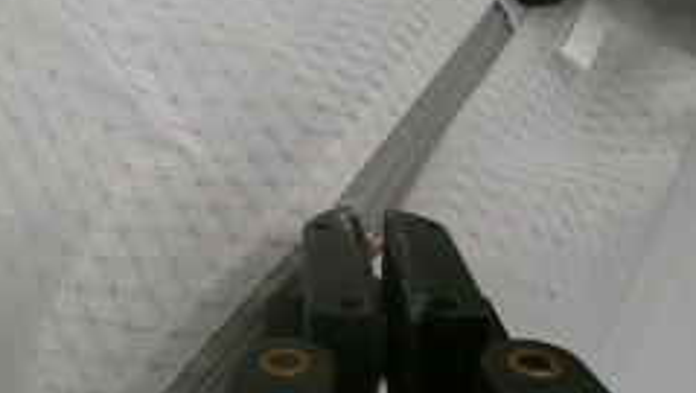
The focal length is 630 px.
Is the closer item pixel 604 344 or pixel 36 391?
pixel 36 391

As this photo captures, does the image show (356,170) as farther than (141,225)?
Yes

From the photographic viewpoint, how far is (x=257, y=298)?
0.433ft

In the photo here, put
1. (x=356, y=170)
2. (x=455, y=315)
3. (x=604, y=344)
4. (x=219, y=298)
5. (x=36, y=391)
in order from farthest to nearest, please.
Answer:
(x=604, y=344) → (x=356, y=170) → (x=219, y=298) → (x=36, y=391) → (x=455, y=315)

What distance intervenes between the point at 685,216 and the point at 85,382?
7.75 inches

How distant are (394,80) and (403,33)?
1.6 centimetres

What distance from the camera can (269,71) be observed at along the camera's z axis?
0.153 meters

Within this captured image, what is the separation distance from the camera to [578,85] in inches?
8.21

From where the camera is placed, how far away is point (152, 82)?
0.137 metres

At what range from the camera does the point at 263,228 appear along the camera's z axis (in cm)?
13.8

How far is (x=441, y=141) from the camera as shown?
17.3 cm

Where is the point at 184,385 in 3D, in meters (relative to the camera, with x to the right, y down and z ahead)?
(-0.032, 0.036, 0.117)

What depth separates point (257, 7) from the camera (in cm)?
15.8

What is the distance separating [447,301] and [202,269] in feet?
0.210

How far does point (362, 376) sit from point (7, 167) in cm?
8.1

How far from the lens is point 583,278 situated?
182mm

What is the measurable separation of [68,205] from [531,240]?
0.118 meters

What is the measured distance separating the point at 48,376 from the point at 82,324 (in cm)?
1.1

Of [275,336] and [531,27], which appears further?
[531,27]

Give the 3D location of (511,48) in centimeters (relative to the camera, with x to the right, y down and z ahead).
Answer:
(4.9, -4.4, 19.9)

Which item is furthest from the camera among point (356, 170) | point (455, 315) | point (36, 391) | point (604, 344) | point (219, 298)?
point (604, 344)

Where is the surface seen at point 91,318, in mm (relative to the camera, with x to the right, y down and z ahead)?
(-49, 23, 115)

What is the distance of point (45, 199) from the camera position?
0.118 m
